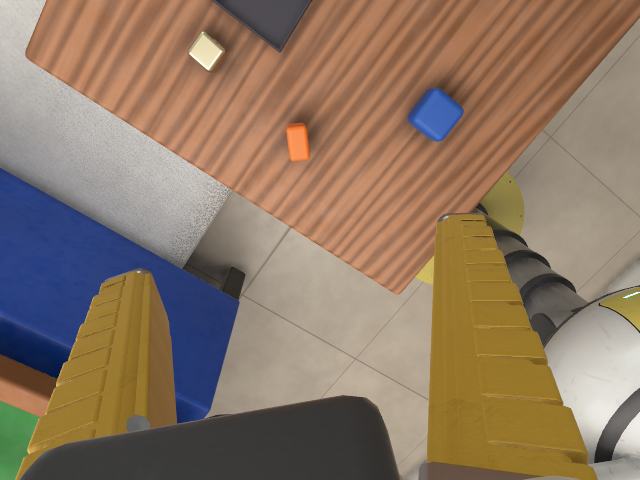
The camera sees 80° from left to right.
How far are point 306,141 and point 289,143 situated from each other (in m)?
0.025

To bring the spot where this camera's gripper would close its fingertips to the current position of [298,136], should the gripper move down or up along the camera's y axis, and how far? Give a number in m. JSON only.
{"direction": "up", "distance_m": 0.161}

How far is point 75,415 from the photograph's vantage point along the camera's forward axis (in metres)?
0.083

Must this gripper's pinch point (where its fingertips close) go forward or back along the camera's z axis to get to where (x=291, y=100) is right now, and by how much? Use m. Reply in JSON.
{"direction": "forward", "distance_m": 0.408}

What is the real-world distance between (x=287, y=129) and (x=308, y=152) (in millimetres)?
44

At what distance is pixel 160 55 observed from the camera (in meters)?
0.546

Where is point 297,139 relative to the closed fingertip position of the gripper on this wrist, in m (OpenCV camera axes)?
(-0.023, -0.158, 0.381)

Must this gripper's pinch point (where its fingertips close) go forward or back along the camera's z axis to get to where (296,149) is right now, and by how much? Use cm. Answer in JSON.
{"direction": "forward", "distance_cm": 38.6}

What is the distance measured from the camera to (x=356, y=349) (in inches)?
67.89

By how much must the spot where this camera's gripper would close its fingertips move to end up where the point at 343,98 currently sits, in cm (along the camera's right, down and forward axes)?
(4.5, -22.8, 41.1)

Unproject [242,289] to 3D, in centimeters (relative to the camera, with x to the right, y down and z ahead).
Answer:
(-32.1, 20.5, 158.4)

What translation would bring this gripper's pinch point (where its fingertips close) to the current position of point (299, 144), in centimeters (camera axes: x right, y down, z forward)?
(-2.0, -15.1, 38.4)

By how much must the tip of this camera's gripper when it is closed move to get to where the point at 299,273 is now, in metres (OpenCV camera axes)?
(-0.075, 0.125, 1.402)

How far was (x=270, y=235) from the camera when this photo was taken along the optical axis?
150.4 cm

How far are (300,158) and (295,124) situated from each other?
52 millimetres

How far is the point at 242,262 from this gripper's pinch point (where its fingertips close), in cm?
140.6

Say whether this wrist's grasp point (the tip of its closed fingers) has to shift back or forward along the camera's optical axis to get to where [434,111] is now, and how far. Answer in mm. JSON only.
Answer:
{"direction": "forward", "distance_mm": 382}

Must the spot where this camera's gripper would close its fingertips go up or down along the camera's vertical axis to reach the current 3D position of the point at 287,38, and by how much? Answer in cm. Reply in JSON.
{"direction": "up", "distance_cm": 29.7}

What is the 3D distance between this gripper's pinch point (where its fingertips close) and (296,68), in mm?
474

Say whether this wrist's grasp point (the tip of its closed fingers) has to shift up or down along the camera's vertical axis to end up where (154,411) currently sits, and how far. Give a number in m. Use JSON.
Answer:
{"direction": "down", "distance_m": 0.027}
